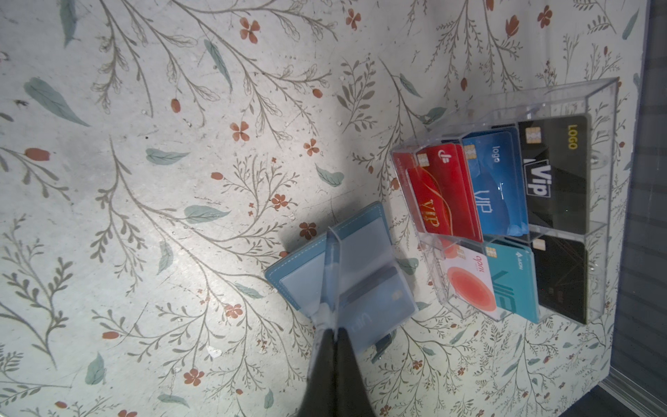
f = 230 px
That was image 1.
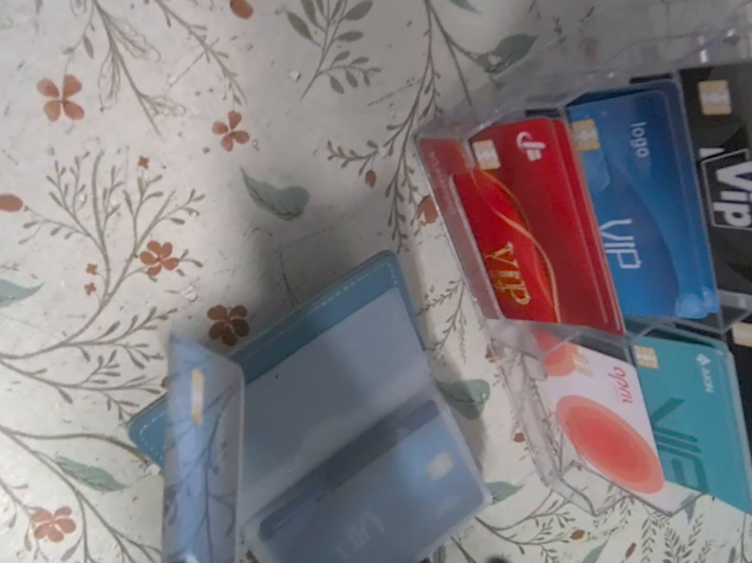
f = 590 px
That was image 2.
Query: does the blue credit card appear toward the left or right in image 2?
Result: Right
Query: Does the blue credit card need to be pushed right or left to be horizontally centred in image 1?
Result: Left
